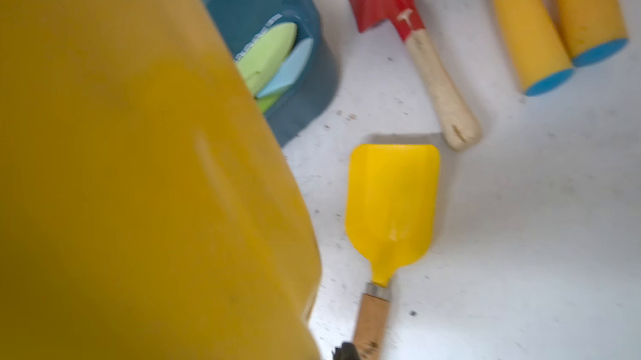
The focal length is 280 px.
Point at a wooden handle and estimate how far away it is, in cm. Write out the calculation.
Location: (458, 121)
Opposite edges: (408, 36), (470, 146)
Span in the image = sqrt((470 - 408)**2 + (146 - 36)**2) = 126 px
Actual span ~ 9.1 cm
Distance = focal length * actual span / span in the image = 280 * 9.1 / 126 = 20.2 cm
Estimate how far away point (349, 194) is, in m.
0.229
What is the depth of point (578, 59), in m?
0.168
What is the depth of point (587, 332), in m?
0.159
